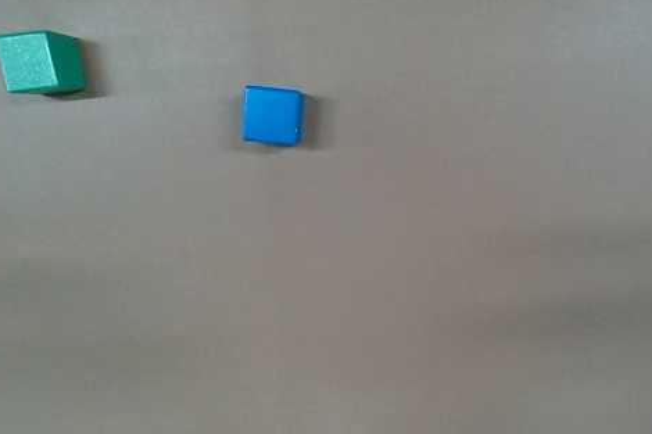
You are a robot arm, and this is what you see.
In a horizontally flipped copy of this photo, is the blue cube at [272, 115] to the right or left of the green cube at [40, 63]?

left

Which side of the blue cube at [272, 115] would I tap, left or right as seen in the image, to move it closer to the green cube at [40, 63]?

right

